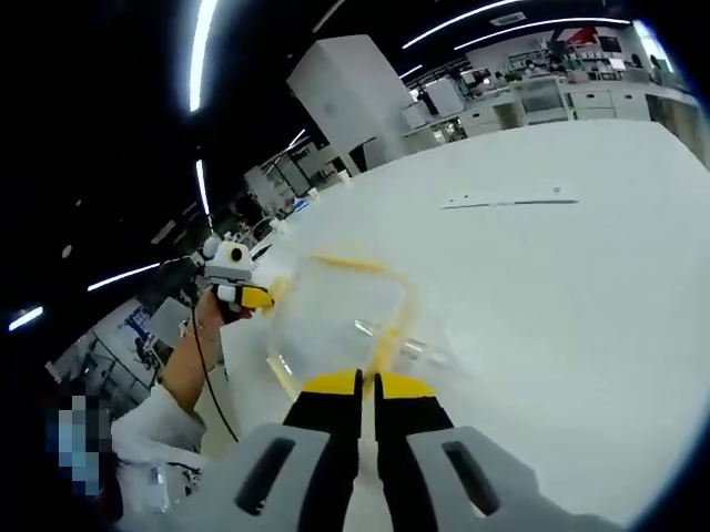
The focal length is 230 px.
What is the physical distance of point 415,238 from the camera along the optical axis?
1.427 ft

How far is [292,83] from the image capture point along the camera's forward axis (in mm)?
2634

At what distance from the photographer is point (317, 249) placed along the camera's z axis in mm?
718

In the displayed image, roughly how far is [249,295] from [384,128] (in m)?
2.901

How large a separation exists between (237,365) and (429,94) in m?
2.625

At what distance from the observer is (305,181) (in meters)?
5.805

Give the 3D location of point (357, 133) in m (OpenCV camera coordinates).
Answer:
(-0.158, -1.885, 2.818)

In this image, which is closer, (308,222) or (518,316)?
(518,316)

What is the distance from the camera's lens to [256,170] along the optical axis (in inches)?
202.83

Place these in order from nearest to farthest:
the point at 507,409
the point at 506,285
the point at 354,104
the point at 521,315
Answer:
the point at 507,409, the point at 521,315, the point at 506,285, the point at 354,104

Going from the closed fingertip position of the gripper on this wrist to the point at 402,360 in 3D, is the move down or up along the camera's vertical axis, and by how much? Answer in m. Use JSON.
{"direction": "down", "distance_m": 0.045}

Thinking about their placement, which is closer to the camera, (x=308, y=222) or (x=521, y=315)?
(x=521, y=315)

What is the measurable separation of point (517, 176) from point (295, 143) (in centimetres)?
615.0

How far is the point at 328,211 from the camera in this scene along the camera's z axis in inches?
42.10

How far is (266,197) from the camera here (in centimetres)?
538.6

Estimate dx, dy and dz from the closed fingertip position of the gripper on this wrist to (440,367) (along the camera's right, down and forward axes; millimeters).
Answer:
(60, 42, 86)

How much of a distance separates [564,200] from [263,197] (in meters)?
6.162

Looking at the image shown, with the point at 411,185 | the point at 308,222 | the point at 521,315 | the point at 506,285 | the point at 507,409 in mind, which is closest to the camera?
the point at 507,409

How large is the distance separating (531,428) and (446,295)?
19.4 cm

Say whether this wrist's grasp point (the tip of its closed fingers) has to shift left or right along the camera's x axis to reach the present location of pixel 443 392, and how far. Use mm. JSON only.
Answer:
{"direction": "right", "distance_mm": 58}

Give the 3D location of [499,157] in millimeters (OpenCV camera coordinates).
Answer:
(361, -313, 521)

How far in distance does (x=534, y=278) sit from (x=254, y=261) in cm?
135.1

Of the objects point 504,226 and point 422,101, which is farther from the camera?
point 422,101

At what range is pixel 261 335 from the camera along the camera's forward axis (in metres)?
0.486

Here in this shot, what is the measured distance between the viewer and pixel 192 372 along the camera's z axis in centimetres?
31.5

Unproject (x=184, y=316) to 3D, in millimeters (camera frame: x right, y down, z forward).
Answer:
(-1576, 390, 1513)

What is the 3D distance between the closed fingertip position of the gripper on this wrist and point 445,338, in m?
0.132
